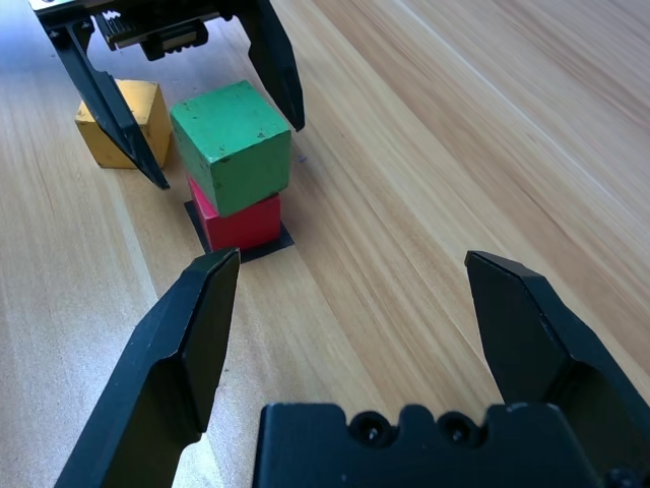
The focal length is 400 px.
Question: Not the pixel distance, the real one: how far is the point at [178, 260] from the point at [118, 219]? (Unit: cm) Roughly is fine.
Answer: 5

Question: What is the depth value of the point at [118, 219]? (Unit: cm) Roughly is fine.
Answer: 24

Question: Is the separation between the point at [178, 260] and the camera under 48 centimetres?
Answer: yes

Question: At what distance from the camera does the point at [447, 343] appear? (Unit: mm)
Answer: 214

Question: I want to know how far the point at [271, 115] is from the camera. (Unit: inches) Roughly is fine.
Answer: 7

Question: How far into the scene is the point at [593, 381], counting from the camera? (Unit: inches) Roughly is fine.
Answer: 3

